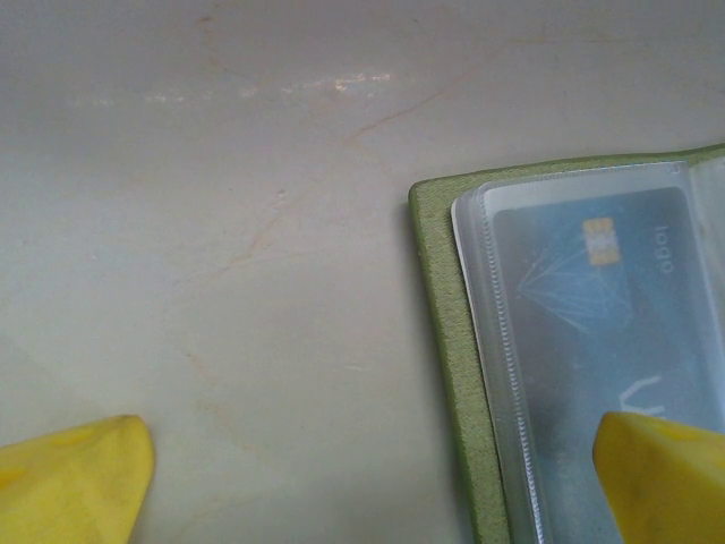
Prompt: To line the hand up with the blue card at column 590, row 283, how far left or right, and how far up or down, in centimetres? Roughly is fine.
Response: right by 5 cm; up by 2 cm

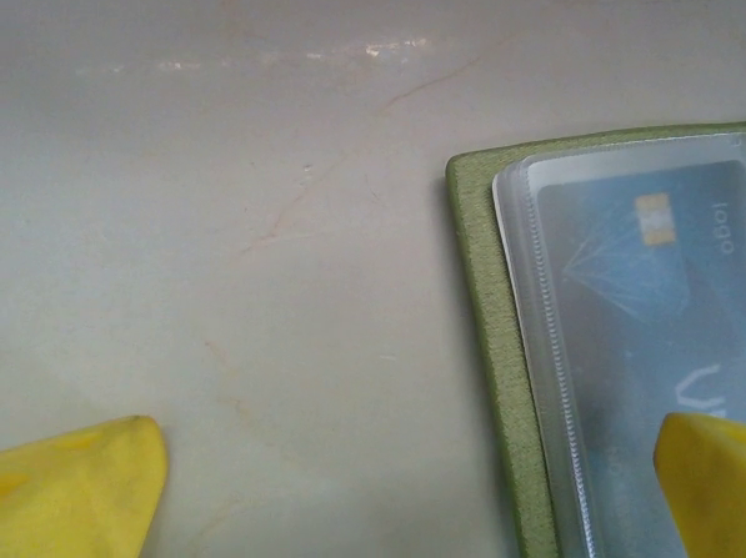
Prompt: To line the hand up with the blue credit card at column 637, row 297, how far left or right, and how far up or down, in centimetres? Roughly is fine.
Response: right by 5 cm; up by 2 cm

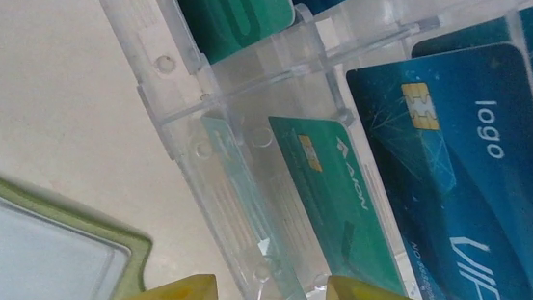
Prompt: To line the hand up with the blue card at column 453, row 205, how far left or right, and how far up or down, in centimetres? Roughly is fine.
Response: right by 4 cm; up by 2 cm

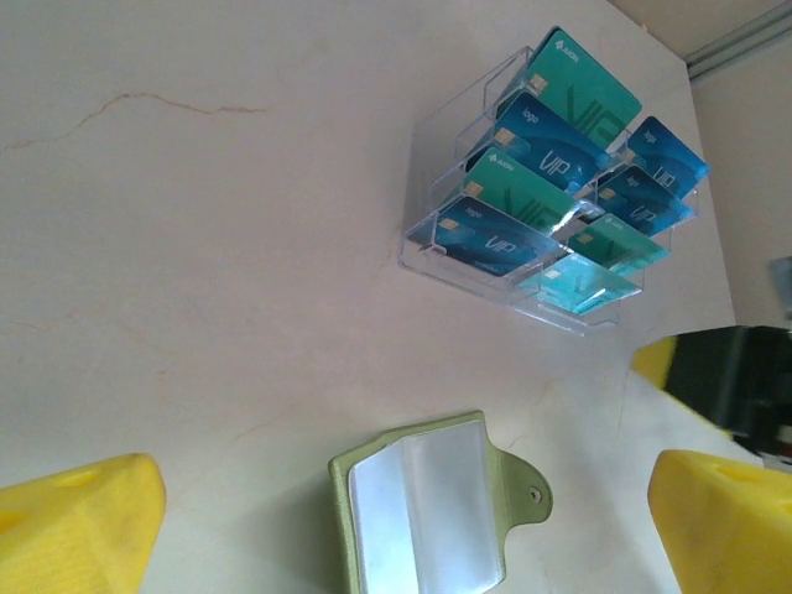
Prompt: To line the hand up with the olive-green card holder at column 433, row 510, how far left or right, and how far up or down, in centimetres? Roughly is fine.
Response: right by 2 cm; down by 16 cm

